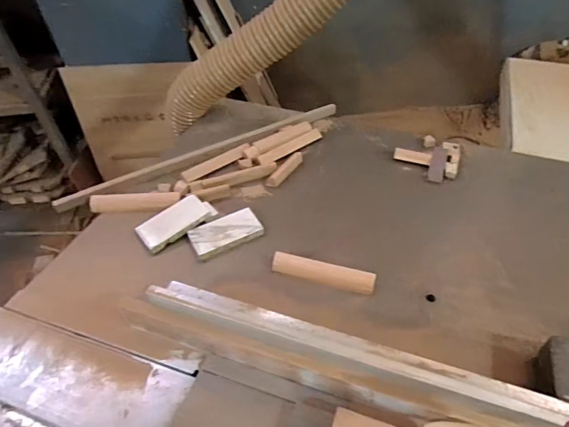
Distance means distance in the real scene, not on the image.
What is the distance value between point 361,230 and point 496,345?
0.319 m

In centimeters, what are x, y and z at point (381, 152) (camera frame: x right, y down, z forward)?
(22.6, -14.2, 90.6)

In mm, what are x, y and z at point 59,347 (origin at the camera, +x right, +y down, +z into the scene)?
(-330, 197, 615)

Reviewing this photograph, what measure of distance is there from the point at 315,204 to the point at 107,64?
125.3 centimetres

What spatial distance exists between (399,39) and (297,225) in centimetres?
209.7

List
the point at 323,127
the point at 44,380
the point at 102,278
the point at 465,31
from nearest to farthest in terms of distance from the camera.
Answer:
the point at 44,380, the point at 102,278, the point at 323,127, the point at 465,31

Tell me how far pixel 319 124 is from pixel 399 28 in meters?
1.755

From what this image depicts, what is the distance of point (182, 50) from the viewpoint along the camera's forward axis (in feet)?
5.156

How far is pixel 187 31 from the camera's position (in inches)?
61.64

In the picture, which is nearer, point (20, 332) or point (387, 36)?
point (20, 332)

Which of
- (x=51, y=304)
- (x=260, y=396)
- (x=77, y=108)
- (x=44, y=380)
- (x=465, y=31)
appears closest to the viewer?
(x=260, y=396)

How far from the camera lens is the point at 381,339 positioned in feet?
2.010

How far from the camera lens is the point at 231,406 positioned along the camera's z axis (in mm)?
532

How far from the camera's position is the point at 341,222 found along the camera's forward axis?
80.3cm

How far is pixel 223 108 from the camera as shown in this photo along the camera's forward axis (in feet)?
3.482

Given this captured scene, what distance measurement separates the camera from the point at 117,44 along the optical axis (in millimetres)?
1586

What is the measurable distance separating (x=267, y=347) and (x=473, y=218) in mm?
527

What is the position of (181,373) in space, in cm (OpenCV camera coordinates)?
(-14.6, 22.9, 58.3)

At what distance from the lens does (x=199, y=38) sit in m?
1.659

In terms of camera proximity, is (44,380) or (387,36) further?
(387,36)

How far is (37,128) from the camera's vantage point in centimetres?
188.4

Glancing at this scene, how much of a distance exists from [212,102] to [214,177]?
274mm
